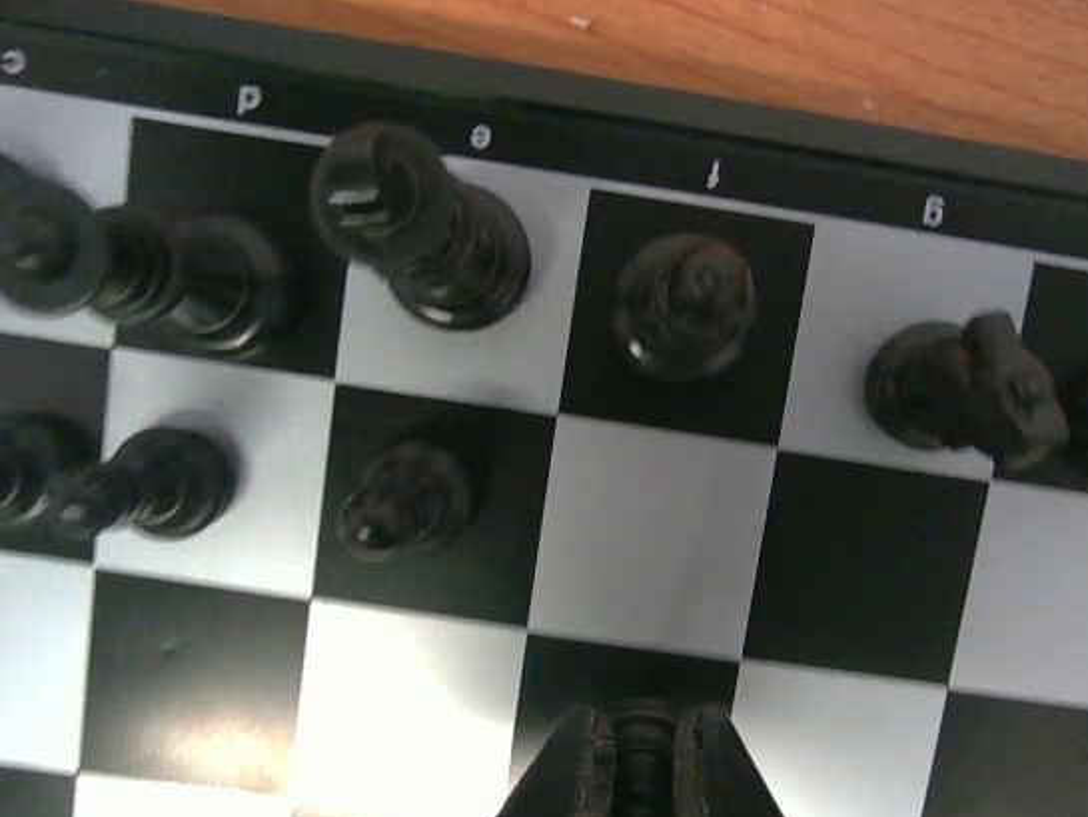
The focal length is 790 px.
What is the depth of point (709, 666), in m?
0.115
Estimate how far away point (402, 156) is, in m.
0.068
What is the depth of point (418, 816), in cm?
11.6
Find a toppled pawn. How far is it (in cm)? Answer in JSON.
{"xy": [410, 502], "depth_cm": 9.6}
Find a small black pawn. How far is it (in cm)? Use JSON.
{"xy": [166, 486], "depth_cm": 10.0}
